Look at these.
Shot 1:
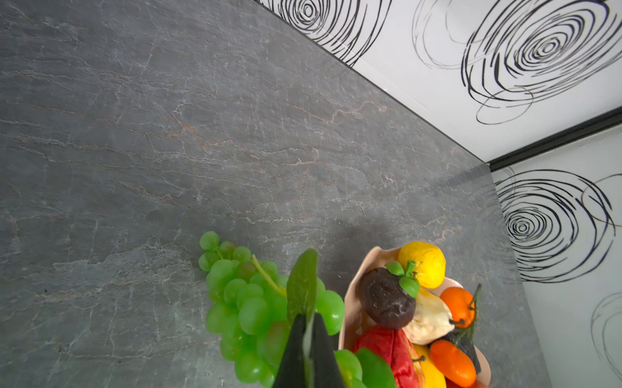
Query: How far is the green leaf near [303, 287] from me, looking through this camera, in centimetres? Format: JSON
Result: {"answer_cm": 9.2}
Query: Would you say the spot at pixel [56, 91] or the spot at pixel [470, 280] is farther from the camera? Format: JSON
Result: {"answer": "spot at pixel [470, 280]"}
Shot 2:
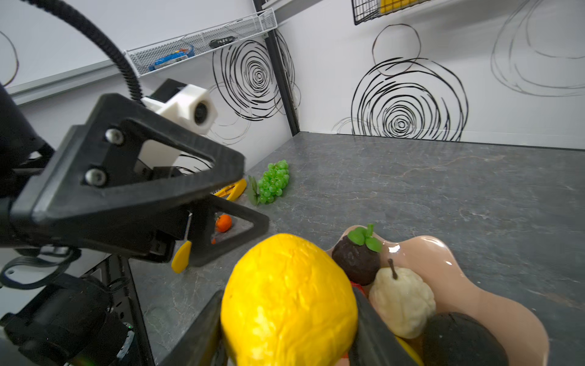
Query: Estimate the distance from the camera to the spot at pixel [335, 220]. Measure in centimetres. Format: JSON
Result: {"answer_cm": 42.3}
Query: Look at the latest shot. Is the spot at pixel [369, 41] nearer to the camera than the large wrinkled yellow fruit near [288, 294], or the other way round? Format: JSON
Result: {"answer": "large wrinkled yellow fruit near [288, 294]"}
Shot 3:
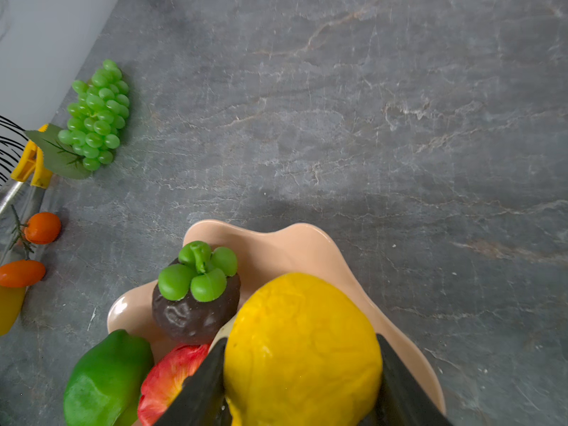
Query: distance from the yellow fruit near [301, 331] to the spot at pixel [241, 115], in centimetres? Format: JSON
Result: {"answer_cm": 28.0}
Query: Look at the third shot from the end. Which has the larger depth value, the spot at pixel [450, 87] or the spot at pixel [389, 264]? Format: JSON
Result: {"answer": "spot at pixel [450, 87]"}
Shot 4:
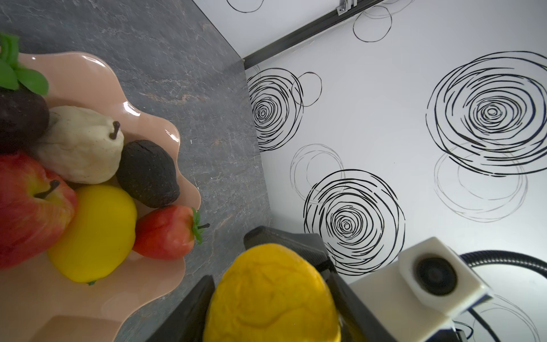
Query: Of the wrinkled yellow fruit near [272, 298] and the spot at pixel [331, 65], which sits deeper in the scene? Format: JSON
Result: {"answer": "spot at pixel [331, 65]"}
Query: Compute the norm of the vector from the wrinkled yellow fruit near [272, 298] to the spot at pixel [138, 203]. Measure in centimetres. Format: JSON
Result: {"answer_cm": 21.3}
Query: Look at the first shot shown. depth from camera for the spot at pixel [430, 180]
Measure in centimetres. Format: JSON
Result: {"answer_cm": 51.5}
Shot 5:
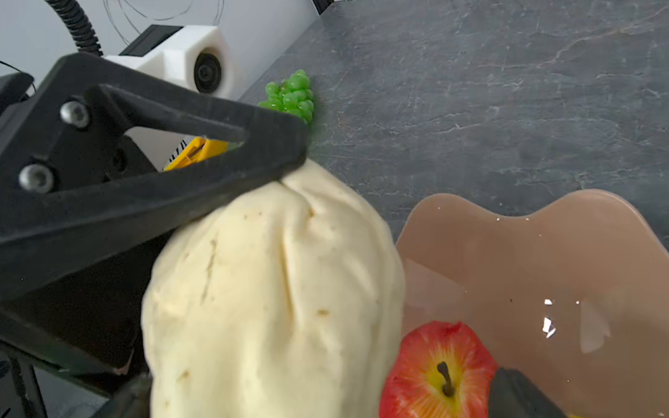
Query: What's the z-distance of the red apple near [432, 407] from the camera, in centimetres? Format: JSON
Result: {"answer_cm": 20.1}
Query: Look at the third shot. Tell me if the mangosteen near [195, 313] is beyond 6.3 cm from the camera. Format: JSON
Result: {"answer": true}
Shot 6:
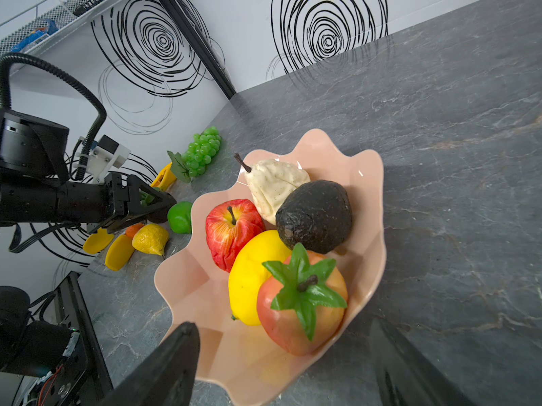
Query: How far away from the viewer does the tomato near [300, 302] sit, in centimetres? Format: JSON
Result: {"answer_cm": 12.4}
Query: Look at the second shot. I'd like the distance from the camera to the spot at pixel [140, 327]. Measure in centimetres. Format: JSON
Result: {"answer_cm": 35.9}
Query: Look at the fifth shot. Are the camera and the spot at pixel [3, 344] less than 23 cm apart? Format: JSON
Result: {"answer": true}
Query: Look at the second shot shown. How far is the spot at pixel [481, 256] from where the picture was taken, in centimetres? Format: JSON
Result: {"answer_cm": 28.8}
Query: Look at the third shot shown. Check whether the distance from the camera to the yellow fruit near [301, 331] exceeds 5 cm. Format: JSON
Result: {"answer": true}
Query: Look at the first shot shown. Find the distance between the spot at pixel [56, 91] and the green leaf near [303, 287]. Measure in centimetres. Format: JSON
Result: {"answer_cm": 29.2}
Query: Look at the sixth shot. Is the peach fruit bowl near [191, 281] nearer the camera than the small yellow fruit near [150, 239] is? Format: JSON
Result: {"answer": true}
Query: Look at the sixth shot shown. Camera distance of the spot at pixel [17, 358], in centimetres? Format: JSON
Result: {"answer_cm": 33.3}
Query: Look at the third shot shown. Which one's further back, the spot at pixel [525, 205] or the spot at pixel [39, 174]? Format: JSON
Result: {"answer": "spot at pixel [39, 174]"}
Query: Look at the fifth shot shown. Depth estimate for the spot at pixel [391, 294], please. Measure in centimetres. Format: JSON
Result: {"answer_cm": 9.3}
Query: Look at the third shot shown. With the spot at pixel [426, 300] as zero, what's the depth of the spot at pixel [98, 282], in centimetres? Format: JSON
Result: {"answer_cm": 14.0}
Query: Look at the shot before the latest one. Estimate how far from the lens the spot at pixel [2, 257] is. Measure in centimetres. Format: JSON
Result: {"answer_cm": 8.7}
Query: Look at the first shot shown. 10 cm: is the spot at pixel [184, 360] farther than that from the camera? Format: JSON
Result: {"answer": true}
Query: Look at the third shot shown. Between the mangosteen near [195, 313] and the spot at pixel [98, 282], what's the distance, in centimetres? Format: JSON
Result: {"answer_cm": 24.7}
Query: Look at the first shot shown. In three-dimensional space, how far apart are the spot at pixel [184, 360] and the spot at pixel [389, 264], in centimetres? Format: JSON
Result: {"answer_cm": 21.8}
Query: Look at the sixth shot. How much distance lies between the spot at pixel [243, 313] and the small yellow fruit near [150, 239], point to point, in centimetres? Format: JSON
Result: {"answer_cm": 29.0}
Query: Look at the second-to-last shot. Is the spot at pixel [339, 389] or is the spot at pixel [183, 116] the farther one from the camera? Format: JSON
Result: {"answer": "spot at pixel [183, 116]"}
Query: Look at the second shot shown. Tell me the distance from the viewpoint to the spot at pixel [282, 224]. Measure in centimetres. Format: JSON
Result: {"answer_cm": 46.0}
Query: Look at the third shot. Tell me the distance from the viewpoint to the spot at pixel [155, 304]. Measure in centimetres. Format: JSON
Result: {"answer_cm": 16.1}
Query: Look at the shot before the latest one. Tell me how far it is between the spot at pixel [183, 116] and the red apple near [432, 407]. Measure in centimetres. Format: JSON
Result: {"answer_cm": 16.5}
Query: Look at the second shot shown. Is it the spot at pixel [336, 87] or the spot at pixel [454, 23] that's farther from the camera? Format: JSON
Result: {"answer": "spot at pixel [336, 87]"}
